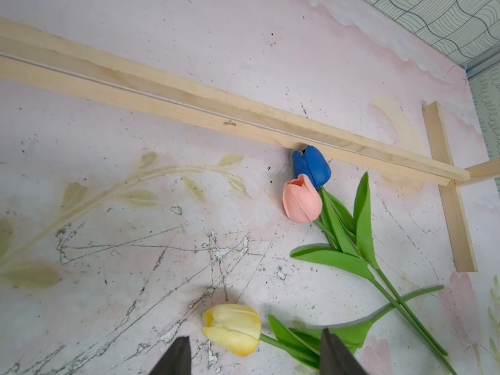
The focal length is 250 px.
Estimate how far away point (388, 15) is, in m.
0.52
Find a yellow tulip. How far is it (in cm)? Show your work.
Pixel: (232, 323)
Edges: (206, 311), (259, 340)
Span in the image = √((259 − 206)² + (340 − 311)²) = 60 px
Real span ≈ 4.4 cm
Distance = focal length × real span / span in the image = 250 × 4.4 / 60 = 18.3 cm
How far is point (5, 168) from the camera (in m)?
0.16
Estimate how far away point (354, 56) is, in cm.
39.0
